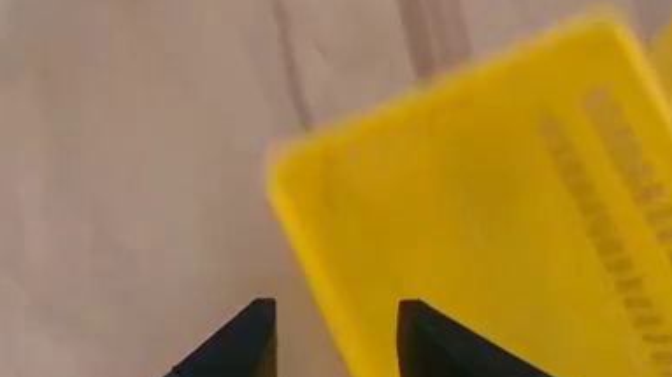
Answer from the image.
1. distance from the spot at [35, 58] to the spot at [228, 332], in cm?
Roughly 17.5 cm
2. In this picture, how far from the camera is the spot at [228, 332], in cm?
Roughly 8.8 cm
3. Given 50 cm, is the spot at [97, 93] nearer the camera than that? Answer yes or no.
Yes
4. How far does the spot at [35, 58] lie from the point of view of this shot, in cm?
Roughly 21.3 cm
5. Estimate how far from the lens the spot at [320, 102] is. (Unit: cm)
Roughly 22.3 cm
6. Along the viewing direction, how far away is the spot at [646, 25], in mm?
Roughly 248 mm
